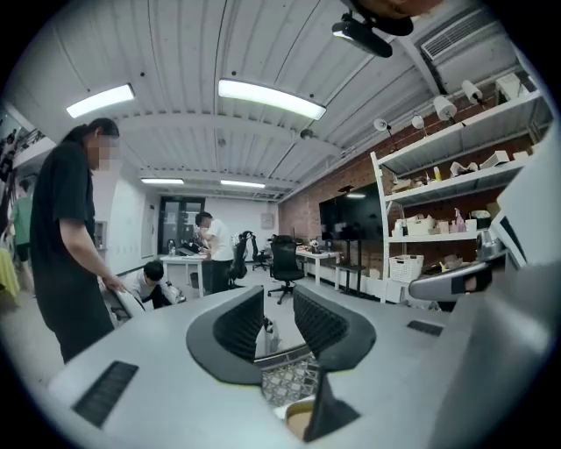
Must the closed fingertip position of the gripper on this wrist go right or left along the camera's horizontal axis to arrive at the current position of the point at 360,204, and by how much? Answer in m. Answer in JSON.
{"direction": "right", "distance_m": 1.105}

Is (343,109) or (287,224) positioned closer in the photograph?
(343,109)

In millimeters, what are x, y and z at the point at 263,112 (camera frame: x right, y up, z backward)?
(-223, 1625, -1626)

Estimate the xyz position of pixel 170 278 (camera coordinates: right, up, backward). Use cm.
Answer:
(-252.1, -132.9, -243.3)

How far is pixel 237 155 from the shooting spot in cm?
274.2

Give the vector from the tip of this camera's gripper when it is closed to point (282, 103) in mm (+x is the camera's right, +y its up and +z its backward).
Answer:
(38, 1336, -1027)

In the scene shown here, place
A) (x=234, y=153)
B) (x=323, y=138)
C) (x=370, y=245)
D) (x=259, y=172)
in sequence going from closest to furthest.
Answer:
(x=370, y=245) < (x=323, y=138) < (x=234, y=153) < (x=259, y=172)

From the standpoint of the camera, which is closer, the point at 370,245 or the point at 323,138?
the point at 370,245

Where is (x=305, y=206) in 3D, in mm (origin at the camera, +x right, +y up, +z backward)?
(772, 436, -3699)

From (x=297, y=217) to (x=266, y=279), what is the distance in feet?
6.795

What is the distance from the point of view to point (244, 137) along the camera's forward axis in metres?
2.169

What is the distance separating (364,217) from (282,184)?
2.926 metres

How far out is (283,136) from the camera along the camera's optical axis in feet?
6.446

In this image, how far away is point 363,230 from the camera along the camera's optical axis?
1.560m

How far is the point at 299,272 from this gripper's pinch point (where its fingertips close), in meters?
2.221

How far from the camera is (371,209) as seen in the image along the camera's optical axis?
145.8 centimetres

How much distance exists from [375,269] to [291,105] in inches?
98.53

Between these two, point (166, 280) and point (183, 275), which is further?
point (183, 275)

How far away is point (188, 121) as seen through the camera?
1.413 m

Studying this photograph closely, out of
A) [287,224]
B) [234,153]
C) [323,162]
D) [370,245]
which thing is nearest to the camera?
[370,245]

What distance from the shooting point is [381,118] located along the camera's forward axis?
151.0cm

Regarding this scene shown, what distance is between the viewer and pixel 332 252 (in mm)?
2404

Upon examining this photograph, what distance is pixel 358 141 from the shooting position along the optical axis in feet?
7.141

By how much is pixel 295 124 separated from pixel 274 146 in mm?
721

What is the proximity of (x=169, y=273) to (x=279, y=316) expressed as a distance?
10.275ft

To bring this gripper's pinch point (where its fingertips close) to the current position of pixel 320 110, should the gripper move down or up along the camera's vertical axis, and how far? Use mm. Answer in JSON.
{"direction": "up", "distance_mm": 1342}

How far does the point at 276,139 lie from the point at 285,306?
2.893 m
